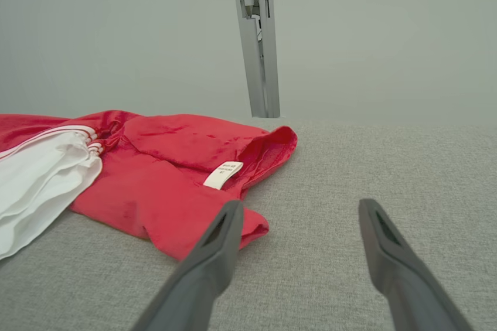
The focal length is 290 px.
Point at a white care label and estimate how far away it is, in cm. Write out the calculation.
Pixel: (231, 167)
Endpoints: (210, 186), (235, 161)
Size in pixels = sqrt((235 - 210)^2 + (186 - 161)^2) = 35 px
Actual size ≈ 3.0 cm
Depth = focal length * actual size / size in pixels = 290 * 3.0 / 35 = 24.9 cm
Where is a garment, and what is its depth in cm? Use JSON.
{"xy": [161, 152], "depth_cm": 30.3}
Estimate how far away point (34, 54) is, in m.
0.750
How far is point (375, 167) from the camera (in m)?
0.298
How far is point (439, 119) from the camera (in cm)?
70.1
